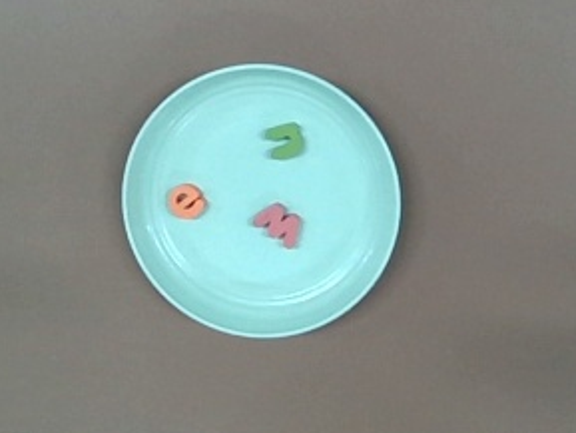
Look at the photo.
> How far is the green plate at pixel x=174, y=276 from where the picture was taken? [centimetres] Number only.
58.1
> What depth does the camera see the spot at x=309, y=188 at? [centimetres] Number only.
56.4
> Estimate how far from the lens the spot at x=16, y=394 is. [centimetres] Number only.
63.2
